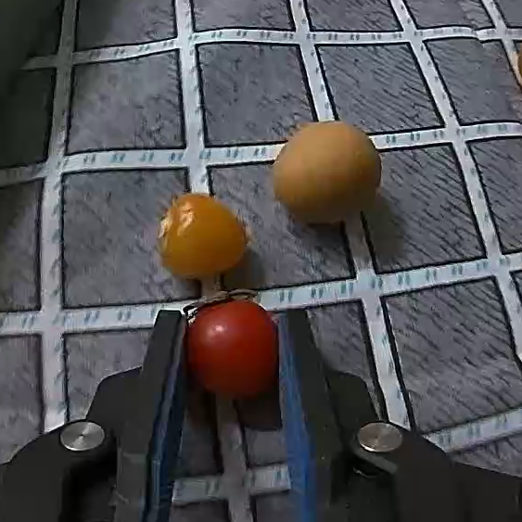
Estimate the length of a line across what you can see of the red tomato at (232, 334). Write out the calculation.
Physical span ≈ 2.2 cm
Endpoints: (232, 299), (232, 400)
Span in the image = 400 - 299 = 101 px
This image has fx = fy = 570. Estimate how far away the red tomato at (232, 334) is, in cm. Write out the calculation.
Distance from the camera = focal length · physical span / span in the image = 570 · 2.2 / 101 = 12.4 cm
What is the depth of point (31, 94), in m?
0.167
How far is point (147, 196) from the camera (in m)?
0.150
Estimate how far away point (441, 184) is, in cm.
15.7
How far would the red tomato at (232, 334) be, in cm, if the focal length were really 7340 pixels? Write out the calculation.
Distance from the camera = focal length · physical span / span in the image = 7340 · 2.2 / 101 = 159.9 cm
